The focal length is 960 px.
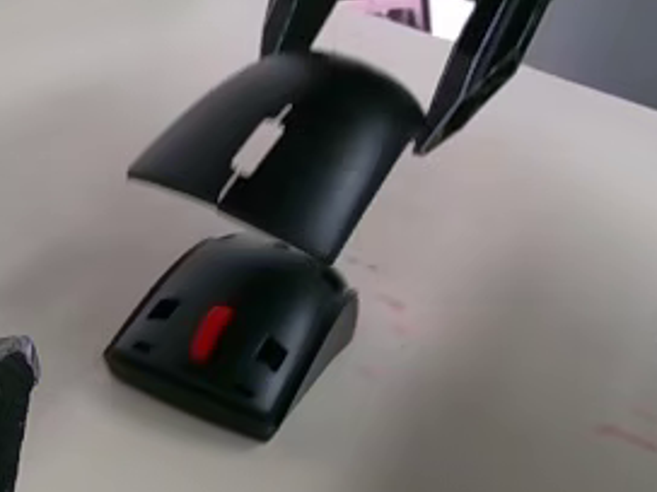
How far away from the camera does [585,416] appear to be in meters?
0.32

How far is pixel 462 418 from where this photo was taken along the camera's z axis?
30.1 centimetres

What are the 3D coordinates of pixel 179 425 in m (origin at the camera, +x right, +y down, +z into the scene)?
(-0.041, 0.050, 0.259)

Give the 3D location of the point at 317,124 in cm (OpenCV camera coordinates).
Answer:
(-0.3, -3.3, 26.7)

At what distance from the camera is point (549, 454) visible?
0.30 meters

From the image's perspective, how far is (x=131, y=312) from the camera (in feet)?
1.00

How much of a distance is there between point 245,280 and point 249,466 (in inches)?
2.42

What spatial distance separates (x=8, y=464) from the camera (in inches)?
3.58

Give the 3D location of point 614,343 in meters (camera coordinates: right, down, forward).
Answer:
(0.112, 0.039, 0.379)

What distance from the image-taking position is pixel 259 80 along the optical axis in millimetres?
276

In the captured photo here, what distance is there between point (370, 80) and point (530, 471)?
0.12 m

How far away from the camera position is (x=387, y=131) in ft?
0.91

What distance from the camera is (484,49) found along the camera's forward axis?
298 mm

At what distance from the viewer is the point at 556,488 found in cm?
28.1
